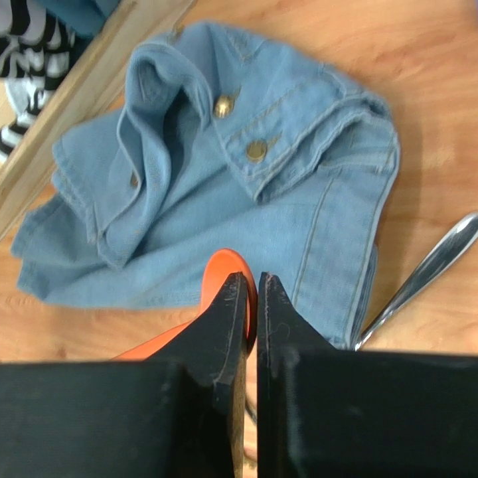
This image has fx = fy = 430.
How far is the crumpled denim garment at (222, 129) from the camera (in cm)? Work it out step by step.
Actual size ≈ 23.7 cm
Endpoints: (183, 306), (244, 31)
Size in the image = √((244 − 183)² + (306 − 31)²) = 282 px
Distance from the camera = focal length × actual size ÷ size in the image = 430 × 23.7 ÷ 282 = 36.1 cm
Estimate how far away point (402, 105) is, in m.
0.305
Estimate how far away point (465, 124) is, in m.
0.282
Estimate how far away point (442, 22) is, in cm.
29.5
